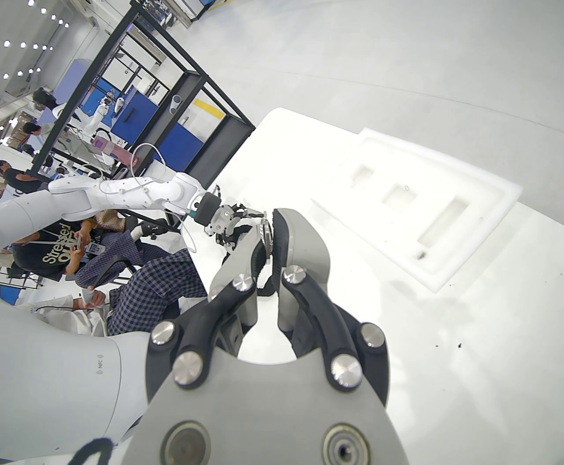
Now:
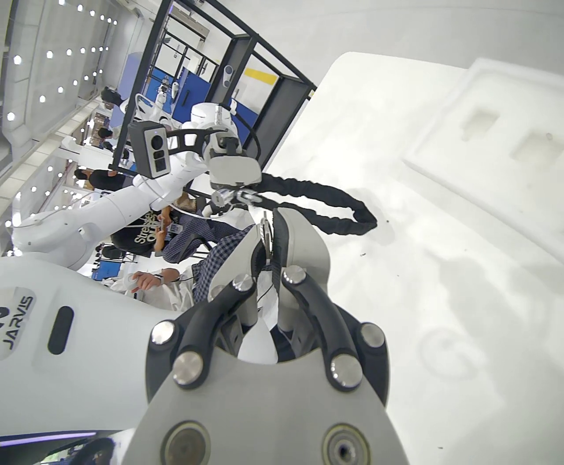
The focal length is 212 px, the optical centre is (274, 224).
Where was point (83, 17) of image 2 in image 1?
[32, 13]
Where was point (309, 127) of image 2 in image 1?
[245, 162]
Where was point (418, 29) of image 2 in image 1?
[345, 97]
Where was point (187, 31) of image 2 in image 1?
[143, 52]
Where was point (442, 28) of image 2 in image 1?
[362, 99]
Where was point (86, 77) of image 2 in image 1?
[20, 73]
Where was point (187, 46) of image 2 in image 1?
[140, 66]
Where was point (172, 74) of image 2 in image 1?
[120, 88]
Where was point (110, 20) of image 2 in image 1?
[61, 22]
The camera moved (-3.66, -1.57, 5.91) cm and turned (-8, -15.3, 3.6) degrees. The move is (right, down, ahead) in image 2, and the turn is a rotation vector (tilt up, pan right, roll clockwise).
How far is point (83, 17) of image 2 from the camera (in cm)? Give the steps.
Match in image 1: (32, 13)
Lens distortion: too large to triangulate
Estimated depth ≈ 377.6 cm
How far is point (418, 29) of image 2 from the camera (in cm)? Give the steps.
Match in image 1: (345, 97)
Lens distortion: too large to triangulate
Estimated depth ≈ 105.6 cm
